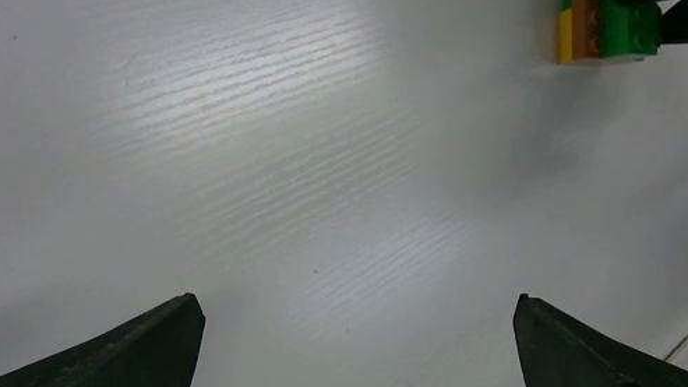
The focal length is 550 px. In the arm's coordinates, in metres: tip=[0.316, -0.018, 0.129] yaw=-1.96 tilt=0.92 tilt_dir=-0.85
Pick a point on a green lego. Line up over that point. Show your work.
Green lego: at (631, 28)
Going straight down, the gripper lands at: (231, 264)
Error right in the image: about 0.234 m
Error up in the image: about 0.131 m
Image right, in the arm's axes = (cos(yaw), sin(yaw)) = (cos(-1.96), sin(-1.96)) = (-0.379, -0.925)
Image up, in the arm's axes = (-sin(yaw), cos(yaw)) = (0.925, -0.379)
Move = error right * image right + error up * image up = 0.234 * (-0.379, -0.925) + 0.131 * (0.925, -0.379) = (0.032, -0.266) m
Goal = tip + move = (0.316, -0.018) + (0.032, -0.266) = (0.348, -0.284) m
Distance to move = sqrt(0.032^2 + (-0.266)^2) = 0.268 m
Already lined up (within 0.02 m)? 0.268 >= 0.02, so no
